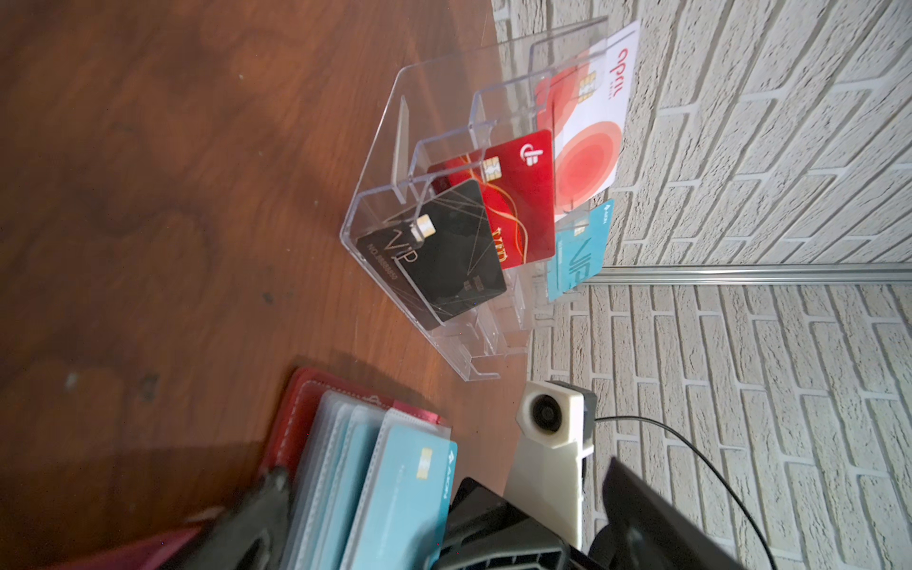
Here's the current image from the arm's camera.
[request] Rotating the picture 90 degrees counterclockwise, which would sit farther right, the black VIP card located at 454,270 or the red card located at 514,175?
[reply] The black VIP card.
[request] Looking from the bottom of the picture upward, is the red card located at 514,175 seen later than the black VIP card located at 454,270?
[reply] Yes.
